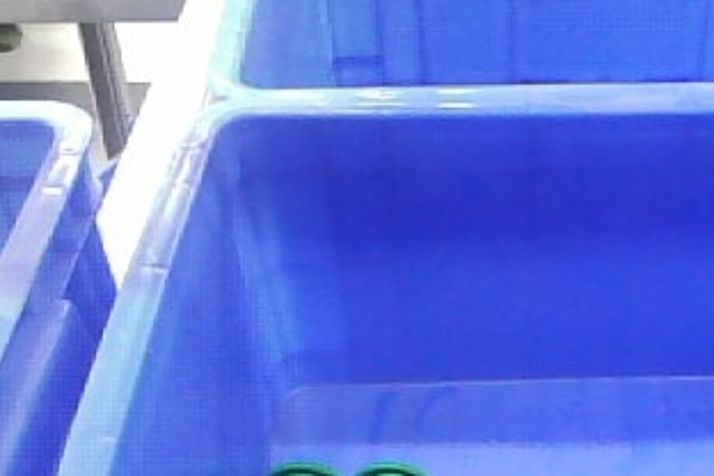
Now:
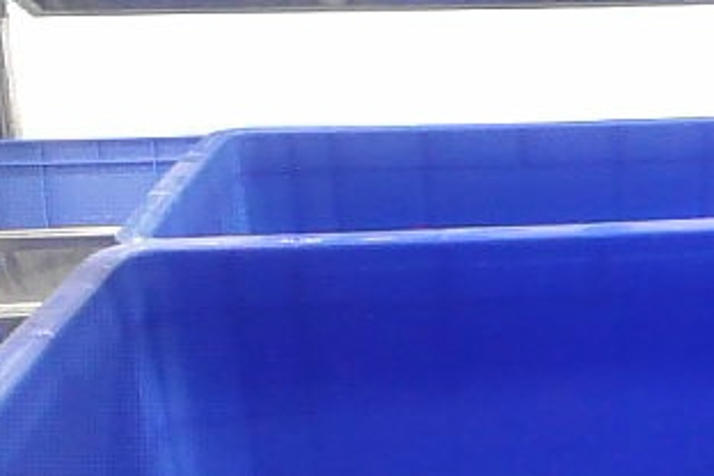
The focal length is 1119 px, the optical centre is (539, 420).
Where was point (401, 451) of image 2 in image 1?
[482, 298]
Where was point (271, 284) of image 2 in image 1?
[360, 149]
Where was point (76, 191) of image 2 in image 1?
out of view
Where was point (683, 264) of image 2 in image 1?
out of view
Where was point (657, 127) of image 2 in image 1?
out of view
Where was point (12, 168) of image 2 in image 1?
out of view
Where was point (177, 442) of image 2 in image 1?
[272, 286]
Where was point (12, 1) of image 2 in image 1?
out of view
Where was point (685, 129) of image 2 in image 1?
out of view
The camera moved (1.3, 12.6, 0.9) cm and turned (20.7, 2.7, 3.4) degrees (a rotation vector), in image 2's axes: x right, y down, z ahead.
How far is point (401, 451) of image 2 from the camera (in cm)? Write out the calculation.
Match in image 1: (482, 298)
Lens distortion: small
With the camera's turn undone = (482, 298) rotated by (-20.7, -2.7, -3.4) degrees = (431, 714)
Parallax in y = 714 − 451 = 263 px
Pixels from centre = 714 − 420 = 294 px
Depth = (focal length × move down − pixels from centre × move ahead) / parallax = (1119 × 12.6 − 294 × 0.9) / 263 = (14099.4 − 264.6) / 263 = 13834.8 / 263 = 52.6 cm
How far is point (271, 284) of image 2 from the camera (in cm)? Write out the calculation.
Match in image 1: (360, 149)
Lens distortion: small
With the camera's turn undone = (360, 149) rotated by (-20.7, -2.7, -3.4) degrees = (305, 571)
Parallax in y = 571 − 284 = 287 px
Pixels from centre = 571 − 420 = 151 px
Depth = (focal length × move down − pixels from centre × move ahead) / parallax = (1119 × 12.6 − 151 × 0.9) / 287 = (14099.4 − 135.9) / 287 = 13963.5 / 287 = 48.7 cm
